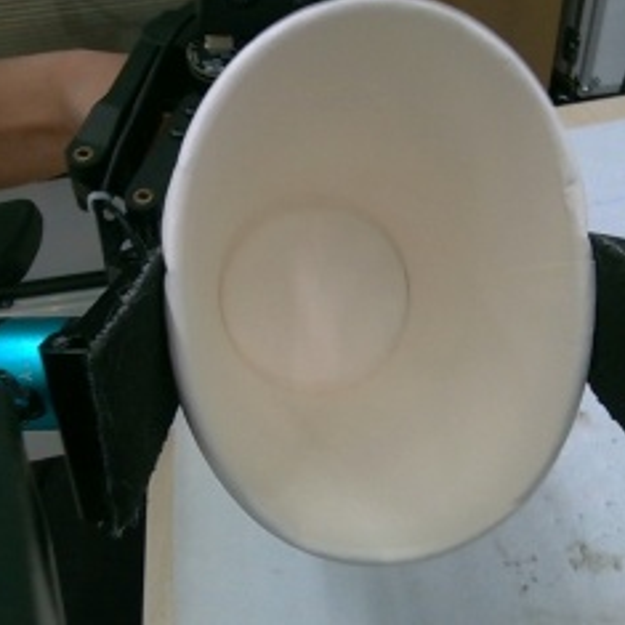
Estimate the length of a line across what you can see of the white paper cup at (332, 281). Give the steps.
True span ≈ 7.1 cm
Edges: (170, 293), (589, 262)
Span in the image = √((589 − 170)² + (293 − 262)²) = 420 px
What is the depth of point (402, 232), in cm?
14.2
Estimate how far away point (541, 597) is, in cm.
23.1
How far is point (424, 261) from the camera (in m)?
0.142
